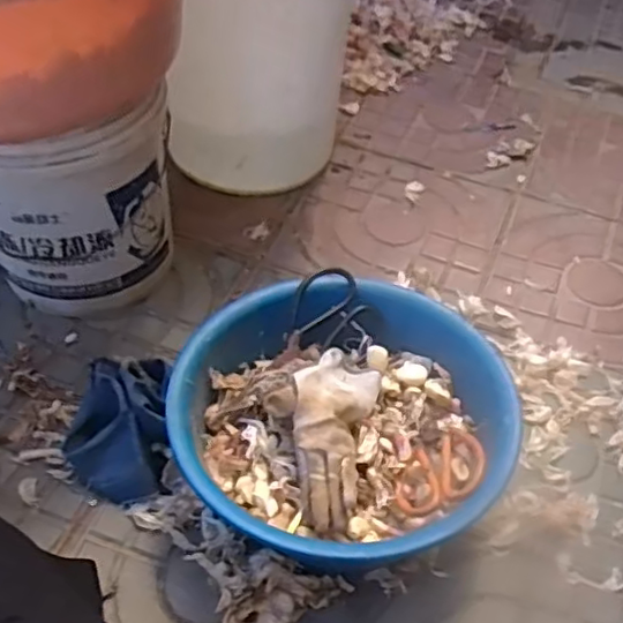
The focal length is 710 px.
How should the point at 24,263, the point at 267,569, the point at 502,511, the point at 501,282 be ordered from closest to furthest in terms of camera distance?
the point at 267,569
the point at 502,511
the point at 24,263
the point at 501,282

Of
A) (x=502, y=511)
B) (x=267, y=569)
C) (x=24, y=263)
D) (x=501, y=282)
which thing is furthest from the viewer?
(x=501, y=282)

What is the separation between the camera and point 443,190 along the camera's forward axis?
1.139 metres

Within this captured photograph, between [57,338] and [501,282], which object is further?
[501,282]

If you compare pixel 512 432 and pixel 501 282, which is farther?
pixel 501 282

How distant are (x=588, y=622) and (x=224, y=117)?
0.749m

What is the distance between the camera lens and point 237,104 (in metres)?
0.979

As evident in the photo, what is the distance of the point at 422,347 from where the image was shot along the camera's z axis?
809mm

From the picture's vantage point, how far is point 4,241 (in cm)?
87.1

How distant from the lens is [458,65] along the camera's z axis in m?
1.391

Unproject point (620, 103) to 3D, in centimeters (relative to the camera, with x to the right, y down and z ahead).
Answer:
(55.5, -35.6, 133.8)

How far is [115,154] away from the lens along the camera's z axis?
2.643 feet

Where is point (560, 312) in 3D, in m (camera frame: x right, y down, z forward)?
(0.341, 0.008, 0.969)

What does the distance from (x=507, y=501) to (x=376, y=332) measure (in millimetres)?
244

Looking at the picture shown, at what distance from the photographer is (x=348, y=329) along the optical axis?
2.666 ft

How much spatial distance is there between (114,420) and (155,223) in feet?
0.909

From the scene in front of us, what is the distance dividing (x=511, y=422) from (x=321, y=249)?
455 mm

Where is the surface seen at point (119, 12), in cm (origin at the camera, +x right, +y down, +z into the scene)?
(-16.6, -25.1, 68.4)

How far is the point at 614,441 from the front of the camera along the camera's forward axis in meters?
0.813

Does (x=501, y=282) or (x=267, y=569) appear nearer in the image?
(x=267, y=569)

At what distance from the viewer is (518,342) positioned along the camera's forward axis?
3.056 feet

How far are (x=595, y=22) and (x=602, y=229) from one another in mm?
648

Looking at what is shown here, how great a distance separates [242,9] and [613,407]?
2.111ft
